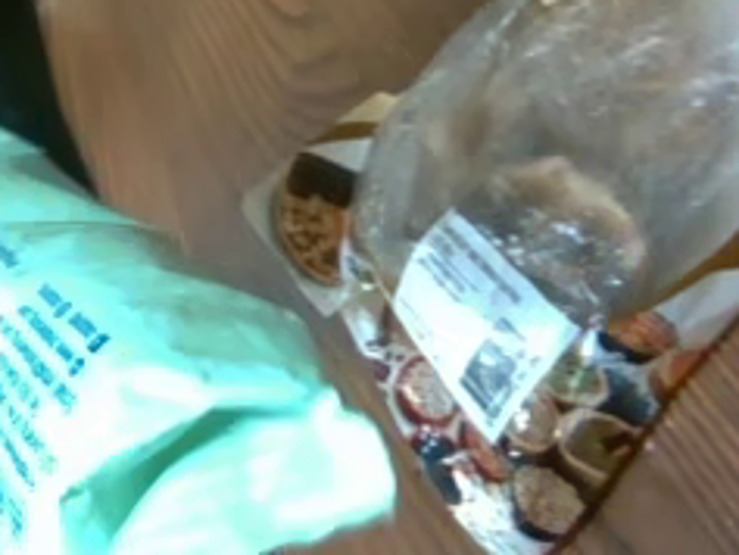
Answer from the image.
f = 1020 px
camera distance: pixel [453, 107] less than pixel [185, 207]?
yes

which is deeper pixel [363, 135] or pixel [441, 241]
pixel [363, 135]

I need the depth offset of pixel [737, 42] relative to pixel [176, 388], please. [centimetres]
18.3 cm

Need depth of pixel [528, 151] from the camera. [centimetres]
27.8 cm

